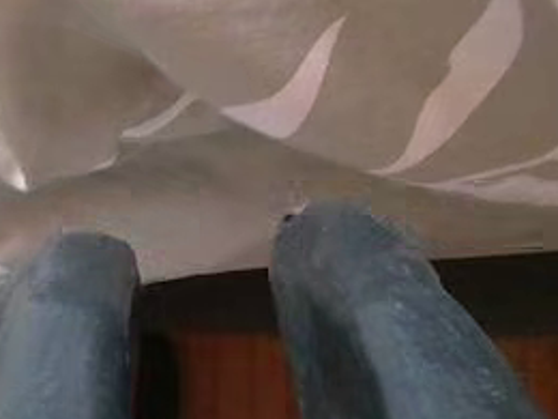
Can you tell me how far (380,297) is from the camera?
0.075 metres

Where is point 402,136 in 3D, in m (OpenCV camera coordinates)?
(0.023, -0.014, 0.169)

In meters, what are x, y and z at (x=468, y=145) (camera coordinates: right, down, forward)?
(0.038, -0.013, 0.179)

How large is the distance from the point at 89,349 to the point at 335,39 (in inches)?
3.64

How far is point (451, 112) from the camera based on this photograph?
6.72 inches

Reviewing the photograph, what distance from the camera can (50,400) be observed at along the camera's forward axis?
0.203ft

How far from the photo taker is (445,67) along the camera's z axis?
0.163 metres

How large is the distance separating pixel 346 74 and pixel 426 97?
0.80 inches

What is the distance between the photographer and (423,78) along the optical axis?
162 mm

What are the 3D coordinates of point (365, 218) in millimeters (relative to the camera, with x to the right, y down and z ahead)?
(9, 1, 94)

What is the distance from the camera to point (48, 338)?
6.8 centimetres

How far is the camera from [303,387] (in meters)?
0.089

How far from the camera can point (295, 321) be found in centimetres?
9.2

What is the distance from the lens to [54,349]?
67mm

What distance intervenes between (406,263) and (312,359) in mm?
13
